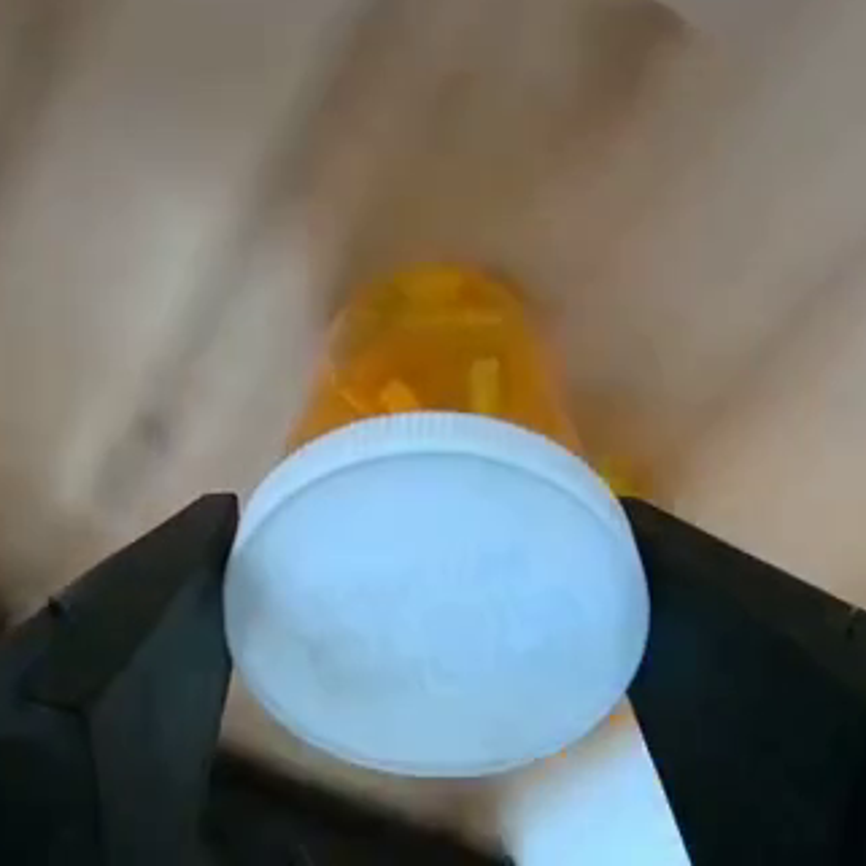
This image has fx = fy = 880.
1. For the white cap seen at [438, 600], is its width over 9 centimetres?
No.
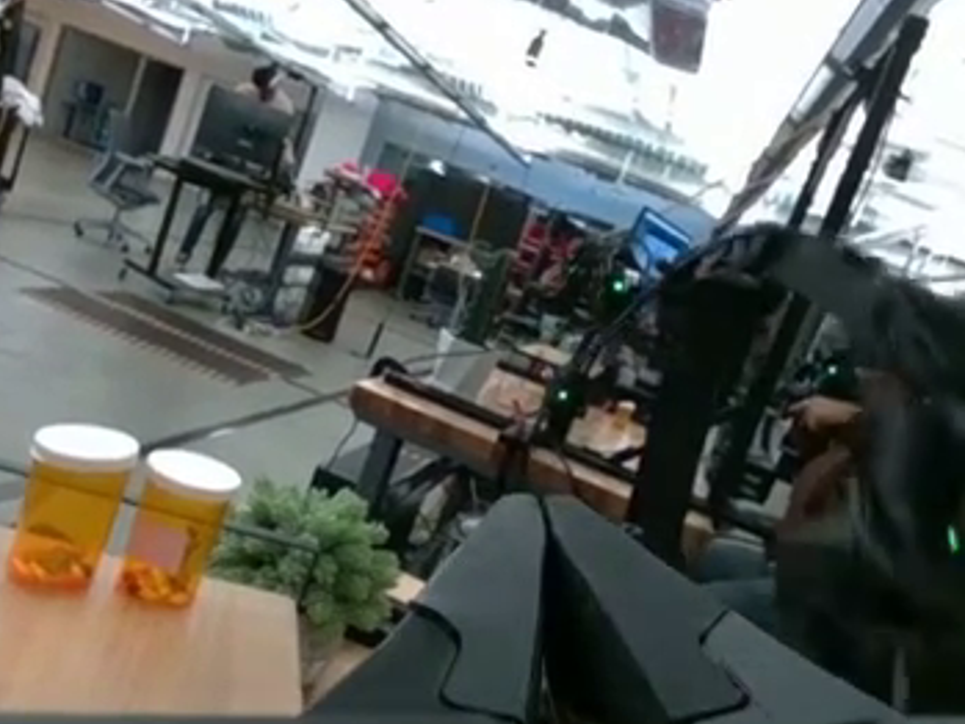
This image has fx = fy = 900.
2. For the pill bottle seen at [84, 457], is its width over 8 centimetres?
No.
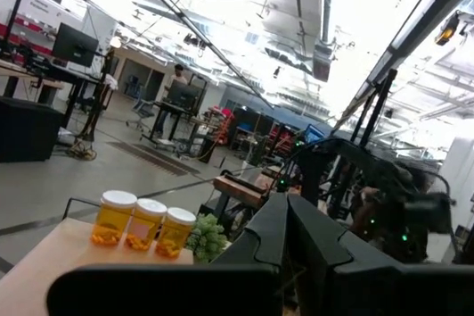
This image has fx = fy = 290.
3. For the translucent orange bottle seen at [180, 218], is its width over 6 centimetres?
No.
